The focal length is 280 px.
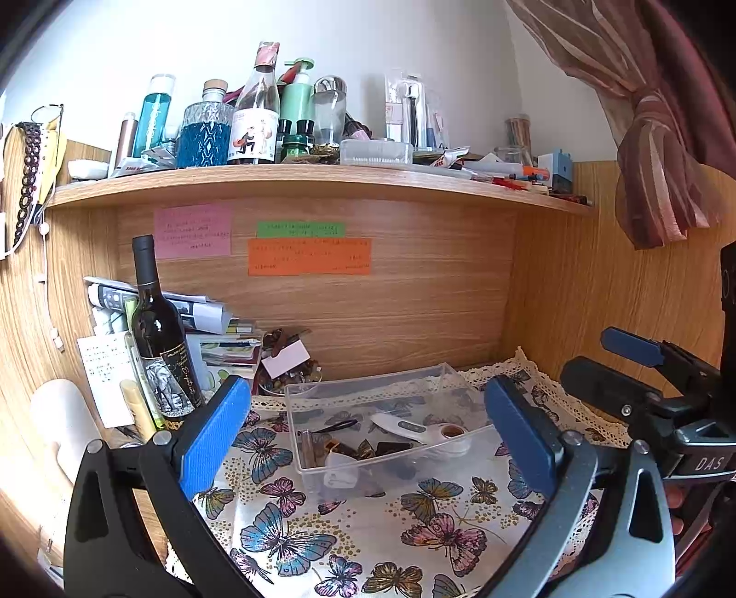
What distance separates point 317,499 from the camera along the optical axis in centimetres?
24.9

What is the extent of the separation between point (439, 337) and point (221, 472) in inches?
18.21

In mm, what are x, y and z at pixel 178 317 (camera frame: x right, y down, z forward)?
(-224, 24, 277)

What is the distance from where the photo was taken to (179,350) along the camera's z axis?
26.9 cm

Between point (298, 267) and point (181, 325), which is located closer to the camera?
point (181, 325)

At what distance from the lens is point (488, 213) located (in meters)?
0.51

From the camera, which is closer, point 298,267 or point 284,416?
point 284,416

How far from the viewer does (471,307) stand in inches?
22.12

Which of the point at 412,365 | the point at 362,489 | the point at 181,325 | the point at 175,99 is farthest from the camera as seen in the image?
the point at 412,365

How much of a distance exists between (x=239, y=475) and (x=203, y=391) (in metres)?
0.13

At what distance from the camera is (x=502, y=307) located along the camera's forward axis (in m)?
0.58

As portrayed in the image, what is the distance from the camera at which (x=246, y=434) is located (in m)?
0.33

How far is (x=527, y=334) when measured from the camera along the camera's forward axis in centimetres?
50.8

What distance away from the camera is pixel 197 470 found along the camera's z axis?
0.06 m

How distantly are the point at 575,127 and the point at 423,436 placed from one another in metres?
0.60

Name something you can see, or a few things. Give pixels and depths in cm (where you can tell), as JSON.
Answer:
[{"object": "butterfly-print cloth", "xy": [349, 528], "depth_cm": 21.7}, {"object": "clear plastic bin", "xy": [321, 395]}, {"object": "wooden shelf", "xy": [299, 182], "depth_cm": 24.1}, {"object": "black hair tie", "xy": [340, 425]}, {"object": "dark wine bottle", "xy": [161, 340], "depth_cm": 24.8}]

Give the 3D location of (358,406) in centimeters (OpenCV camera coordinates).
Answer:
(-1.6, 17.8, 43.3)

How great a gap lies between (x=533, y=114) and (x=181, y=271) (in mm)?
783
